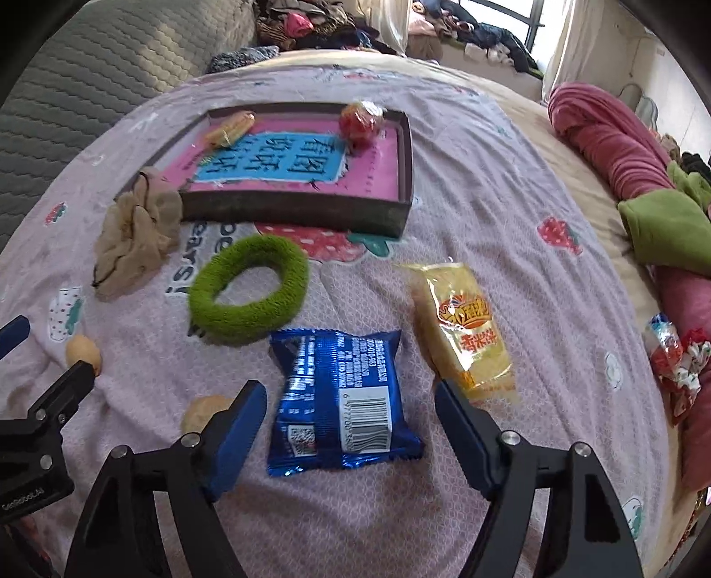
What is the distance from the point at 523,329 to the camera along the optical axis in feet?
0.537

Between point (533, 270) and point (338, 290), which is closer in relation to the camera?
point (338, 290)

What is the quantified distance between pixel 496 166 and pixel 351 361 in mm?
330

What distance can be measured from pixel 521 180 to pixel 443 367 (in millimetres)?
307

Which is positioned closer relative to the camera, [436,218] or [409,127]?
[436,218]

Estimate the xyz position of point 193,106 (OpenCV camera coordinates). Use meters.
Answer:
(-0.334, -0.429, 0.375)

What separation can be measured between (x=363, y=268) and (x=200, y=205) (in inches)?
6.08

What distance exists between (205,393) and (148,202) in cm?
15.6

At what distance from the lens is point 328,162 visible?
0.259m

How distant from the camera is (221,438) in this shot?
0.067 metres

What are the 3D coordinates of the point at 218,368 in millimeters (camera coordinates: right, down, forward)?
(-76, 33, 138)

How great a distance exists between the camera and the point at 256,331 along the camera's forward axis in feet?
0.466

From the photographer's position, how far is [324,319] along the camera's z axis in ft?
0.525

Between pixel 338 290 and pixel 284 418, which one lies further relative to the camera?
pixel 338 290

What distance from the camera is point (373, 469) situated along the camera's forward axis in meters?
0.115

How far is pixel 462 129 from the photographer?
0.343 metres

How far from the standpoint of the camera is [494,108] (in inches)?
18.55

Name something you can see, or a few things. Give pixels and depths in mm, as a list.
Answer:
- small yellow pack (231, 129): 264 mm
- bed (511, 213): 236 mm
- blue packet (340, 398): 115 mm
- red sweet (361, 121): 240 mm
- tray (293, 211): 200 mm
